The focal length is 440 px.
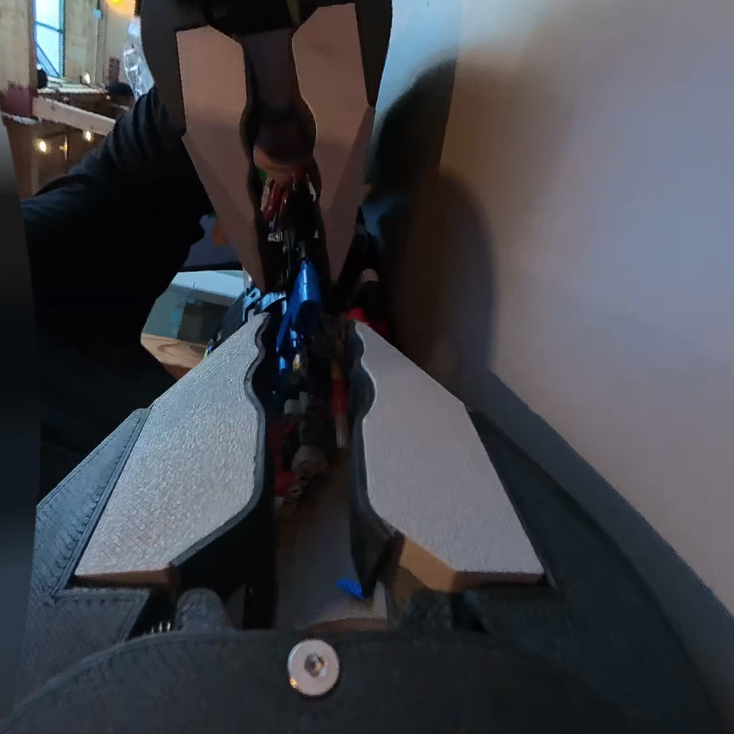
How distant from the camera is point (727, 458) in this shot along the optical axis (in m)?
0.074

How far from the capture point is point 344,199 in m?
0.156

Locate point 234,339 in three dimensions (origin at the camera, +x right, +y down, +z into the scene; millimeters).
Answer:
(-37, -7, 115)

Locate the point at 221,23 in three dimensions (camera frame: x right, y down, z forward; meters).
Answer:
(-0.057, -0.132, 0.163)

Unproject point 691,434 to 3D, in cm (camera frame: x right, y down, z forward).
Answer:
(5.2, 1.1, 7.9)

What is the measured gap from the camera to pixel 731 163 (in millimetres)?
81

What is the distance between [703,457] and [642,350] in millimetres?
21

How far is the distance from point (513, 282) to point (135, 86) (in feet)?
19.838

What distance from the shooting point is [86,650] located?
5.0cm

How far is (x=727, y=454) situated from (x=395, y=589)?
0.181ft

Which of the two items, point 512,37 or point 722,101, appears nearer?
point 722,101

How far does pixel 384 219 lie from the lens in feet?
0.710

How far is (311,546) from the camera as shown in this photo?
0.755 ft

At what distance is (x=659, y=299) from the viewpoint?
8.8 cm

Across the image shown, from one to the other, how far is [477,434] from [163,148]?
363mm

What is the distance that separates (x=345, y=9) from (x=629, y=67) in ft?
0.356

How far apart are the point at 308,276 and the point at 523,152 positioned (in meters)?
0.072

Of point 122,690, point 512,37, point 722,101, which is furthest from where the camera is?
point 512,37

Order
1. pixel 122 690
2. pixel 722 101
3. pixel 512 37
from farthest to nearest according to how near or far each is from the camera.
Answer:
pixel 512 37, pixel 722 101, pixel 122 690

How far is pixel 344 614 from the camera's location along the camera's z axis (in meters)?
0.180

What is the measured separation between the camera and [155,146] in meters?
0.337
